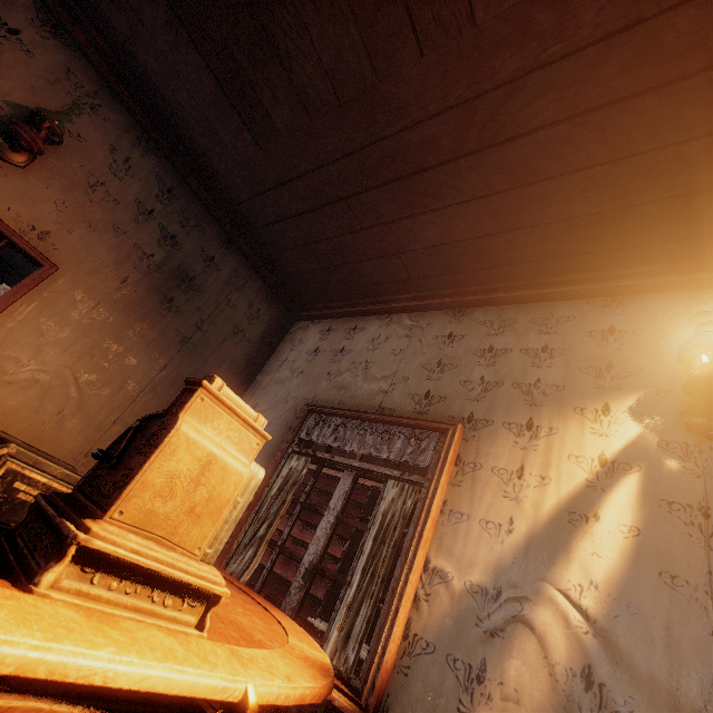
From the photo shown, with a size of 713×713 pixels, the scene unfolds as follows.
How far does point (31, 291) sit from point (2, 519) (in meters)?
1.69

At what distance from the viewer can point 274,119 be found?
295cm

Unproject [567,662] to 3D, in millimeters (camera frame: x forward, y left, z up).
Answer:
(1539, -911, -1320)

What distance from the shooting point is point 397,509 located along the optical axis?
2.32m

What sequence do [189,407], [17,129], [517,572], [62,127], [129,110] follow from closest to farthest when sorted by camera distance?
[189,407] < [517,572] < [17,129] < [62,127] < [129,110]

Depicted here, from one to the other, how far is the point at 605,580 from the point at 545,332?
1.68m

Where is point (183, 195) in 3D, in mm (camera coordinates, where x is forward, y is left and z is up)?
(3680, 1788, 1662)

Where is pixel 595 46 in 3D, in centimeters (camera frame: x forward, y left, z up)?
(187, -125, 163)

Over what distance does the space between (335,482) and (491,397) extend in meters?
2.80

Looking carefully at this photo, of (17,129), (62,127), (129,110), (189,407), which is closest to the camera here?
(189,407)

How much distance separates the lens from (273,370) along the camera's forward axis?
4312 millimetres

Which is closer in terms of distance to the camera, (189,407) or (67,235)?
(189,407)

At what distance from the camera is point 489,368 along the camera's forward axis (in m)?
2.79

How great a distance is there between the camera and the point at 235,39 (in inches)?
102

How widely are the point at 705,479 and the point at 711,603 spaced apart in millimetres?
547

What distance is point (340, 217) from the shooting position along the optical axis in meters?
3.45

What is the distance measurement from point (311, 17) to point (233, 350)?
3031 mm

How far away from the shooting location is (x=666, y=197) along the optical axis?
2.24 meters

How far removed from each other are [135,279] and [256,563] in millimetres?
2706

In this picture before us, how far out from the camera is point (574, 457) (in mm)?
2068

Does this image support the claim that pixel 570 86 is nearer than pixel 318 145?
Yes

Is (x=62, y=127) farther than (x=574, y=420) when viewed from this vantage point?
Yes

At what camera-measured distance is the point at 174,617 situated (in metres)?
0.96
